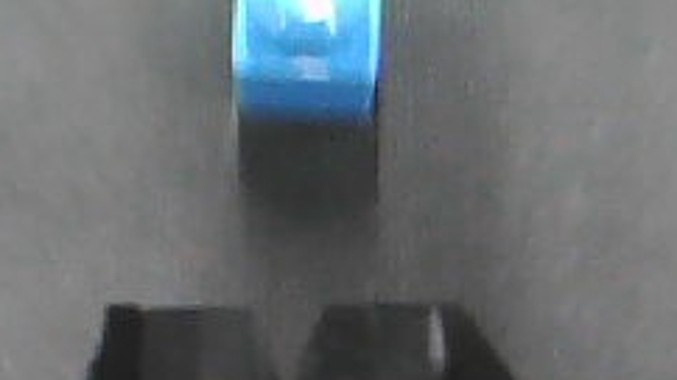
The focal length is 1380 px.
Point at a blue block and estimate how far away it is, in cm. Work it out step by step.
Pixel: (306, 51)
Endpoints: (233, 16), (381, 16)
Span in pixels = 381 - 233 = 148 px
True span ≈ 3.1 cm
Distance = focal length · true span / span in pixels = 1380 · 3.1 / 148 = 28.9 cm
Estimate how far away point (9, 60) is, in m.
0.33
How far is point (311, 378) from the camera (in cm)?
11.2
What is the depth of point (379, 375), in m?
0.11
